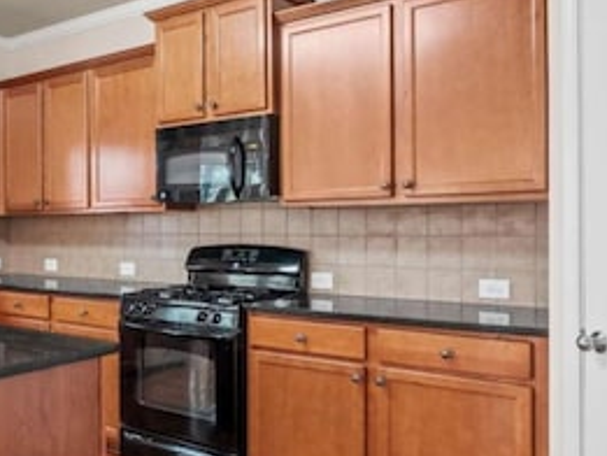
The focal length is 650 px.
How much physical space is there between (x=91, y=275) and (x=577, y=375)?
3.27m

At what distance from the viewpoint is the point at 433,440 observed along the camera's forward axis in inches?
103

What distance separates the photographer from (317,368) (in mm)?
2857

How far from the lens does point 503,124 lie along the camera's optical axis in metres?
2.75

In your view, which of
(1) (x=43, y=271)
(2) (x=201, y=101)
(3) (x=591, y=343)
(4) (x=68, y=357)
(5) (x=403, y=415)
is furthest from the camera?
(1) (x=43, y=271)

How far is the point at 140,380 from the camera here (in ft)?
10.8

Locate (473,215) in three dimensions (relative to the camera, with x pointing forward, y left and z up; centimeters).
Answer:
(313, -74, 6)

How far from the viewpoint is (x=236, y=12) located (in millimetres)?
3316

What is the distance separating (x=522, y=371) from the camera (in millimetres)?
2460

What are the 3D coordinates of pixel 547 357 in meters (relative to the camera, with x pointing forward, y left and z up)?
(2.42, -0.81, -0.44)

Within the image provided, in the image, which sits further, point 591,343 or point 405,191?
point 405,191

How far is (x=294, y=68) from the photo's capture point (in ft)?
10.5

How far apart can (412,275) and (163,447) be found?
1.49m

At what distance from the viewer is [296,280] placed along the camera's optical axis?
3504 mm

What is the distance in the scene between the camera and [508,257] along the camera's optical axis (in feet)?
10.1

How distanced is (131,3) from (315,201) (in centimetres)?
214

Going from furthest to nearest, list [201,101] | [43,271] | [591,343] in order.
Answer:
1. [43,271]
2. [201,101]
3. [591,343]

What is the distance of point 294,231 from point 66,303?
4.68 feet

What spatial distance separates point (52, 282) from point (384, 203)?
245 cm

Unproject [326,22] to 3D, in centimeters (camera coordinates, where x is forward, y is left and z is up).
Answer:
(312, -8, 98)

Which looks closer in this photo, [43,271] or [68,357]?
[68,357]

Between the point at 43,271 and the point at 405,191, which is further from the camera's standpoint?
the point at 43,271

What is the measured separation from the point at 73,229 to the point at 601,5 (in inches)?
143
